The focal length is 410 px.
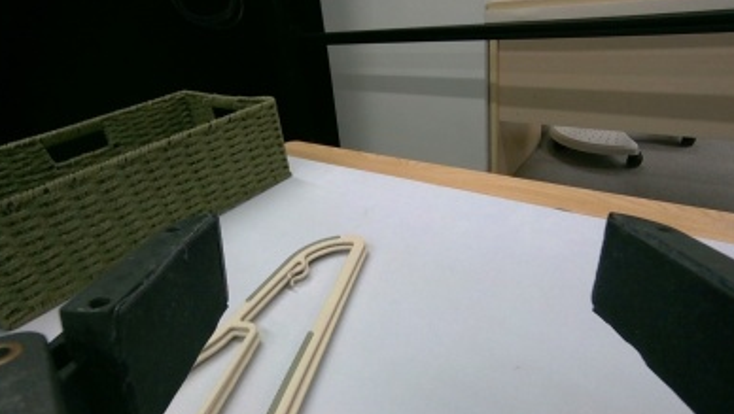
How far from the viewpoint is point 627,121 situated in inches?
50.53

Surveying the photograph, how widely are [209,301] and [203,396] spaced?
0.857ft

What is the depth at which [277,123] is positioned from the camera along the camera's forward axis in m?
0.589

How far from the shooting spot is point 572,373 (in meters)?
0.274

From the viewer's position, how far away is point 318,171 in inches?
24.89

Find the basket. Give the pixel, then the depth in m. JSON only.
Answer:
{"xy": [114, 184], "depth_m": 0.442}

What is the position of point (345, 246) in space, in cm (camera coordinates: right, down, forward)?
(-2.3, 4.2, 43.6)

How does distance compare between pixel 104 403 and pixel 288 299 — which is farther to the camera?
pixel 288 299

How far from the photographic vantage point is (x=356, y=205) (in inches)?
20.60

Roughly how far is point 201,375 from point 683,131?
1.433m

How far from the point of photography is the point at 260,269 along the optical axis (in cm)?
43.1

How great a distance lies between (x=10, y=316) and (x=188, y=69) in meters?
0.849

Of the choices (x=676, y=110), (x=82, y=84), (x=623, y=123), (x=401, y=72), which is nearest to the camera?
(x=82, y=84)

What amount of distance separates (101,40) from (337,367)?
3.175 ft

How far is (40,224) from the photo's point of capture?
40.1 cm

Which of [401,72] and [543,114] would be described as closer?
[543,114]

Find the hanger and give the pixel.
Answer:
(294,309)

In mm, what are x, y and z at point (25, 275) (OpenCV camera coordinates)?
(-332, 66, 401)

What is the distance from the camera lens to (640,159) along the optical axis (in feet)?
5.591
